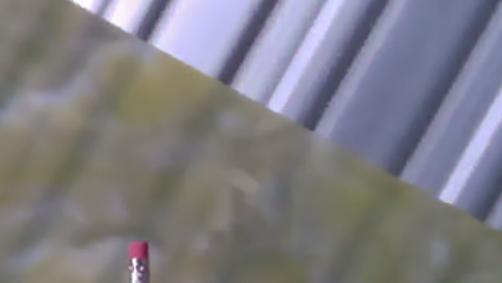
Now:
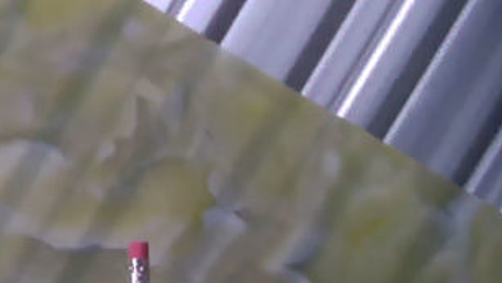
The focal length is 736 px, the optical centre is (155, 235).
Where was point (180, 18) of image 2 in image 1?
[275, 108]
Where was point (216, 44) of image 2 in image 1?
[312, 132]
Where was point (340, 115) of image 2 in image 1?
[446, 200]
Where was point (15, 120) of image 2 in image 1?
[107, 216]
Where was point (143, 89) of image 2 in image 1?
[237, 180]
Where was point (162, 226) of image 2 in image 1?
out of view
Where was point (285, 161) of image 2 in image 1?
[387, 250]
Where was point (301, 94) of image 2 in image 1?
[401, 180]
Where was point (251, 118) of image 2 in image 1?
[350, 207]
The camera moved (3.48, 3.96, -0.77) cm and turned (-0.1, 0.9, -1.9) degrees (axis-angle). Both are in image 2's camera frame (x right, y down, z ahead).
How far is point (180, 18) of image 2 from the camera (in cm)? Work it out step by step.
In image 1: (275, 108)
Lens distortion: small
With the camera's turn undone = (275, 108) rotated by (0.1, -0.9, 1.9) degrees = (267, 111)
Disparity in y = 111 - 18 = 93 px
Pixels from centre = 111 - 235 = -124 px
Depth = (focal length · move down - pixels from centre · move ahead) / disparity = (736 · 3.96 - (-124) · (-0.77)) / 93 = (2914.56 - 95.48) / 93 = 2819.08 / 93 = 30.3 cm
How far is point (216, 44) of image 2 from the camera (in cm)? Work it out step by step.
In image 1: (312, 132)
Lens distortion: small
With the camera's turn undone = (312, 132) rotated by (0.1, -0.9, 1.9) degrees = (303, 136)
Disparity in y = 136 - 44 = 92 px
Pixels from centre = 136 - 235 = -99 px
Depth = (focal length · move down - pixels from centre · move ahead) / disparity = (736 · 3.96 - (-99) · (-0.77)) / 92 = (2914.56 - 76.23) / 92 = 2838.33 / 92 = 30.9 cm
